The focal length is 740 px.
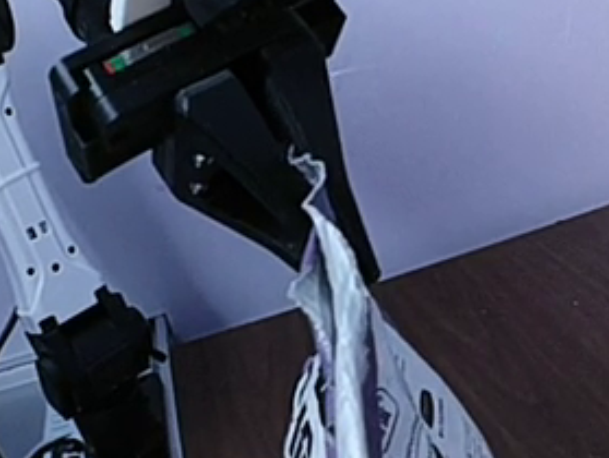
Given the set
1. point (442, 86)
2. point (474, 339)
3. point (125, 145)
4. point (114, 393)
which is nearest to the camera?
point (125, 145)

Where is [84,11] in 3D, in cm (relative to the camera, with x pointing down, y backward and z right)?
(-7.3, -23.6, -7.5)

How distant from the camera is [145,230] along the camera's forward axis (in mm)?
731

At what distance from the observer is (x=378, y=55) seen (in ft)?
2.383

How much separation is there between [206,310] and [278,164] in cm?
58.0

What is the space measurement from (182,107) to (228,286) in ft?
1.889

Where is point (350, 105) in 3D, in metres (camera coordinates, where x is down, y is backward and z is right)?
(-0.124, -0.737, 0.046)

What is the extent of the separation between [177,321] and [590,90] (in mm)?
527

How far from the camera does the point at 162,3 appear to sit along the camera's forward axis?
21.2cm

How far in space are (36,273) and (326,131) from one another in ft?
1.139

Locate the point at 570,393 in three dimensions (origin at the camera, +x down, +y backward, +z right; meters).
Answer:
(0.129, -0.543, 0.207)

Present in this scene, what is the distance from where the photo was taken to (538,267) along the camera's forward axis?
0.715 meters

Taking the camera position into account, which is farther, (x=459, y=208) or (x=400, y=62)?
(x=459, y=208)

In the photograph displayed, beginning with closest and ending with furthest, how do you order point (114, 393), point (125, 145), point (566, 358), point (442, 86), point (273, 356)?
point (125, 145), point (114, 393), point (566, 358), point (273, 356), point (442, 86)

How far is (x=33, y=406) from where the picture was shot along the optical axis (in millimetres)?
685

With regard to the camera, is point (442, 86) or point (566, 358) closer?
point (566, 358)

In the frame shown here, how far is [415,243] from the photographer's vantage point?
2.644 feet

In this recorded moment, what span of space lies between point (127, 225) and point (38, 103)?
0.495 ft

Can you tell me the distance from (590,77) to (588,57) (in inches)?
0.92

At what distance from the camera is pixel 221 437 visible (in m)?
0.596

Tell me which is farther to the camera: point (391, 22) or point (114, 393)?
point (391, 22)

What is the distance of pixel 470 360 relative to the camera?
0.612 metres

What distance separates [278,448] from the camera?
0.572 metres
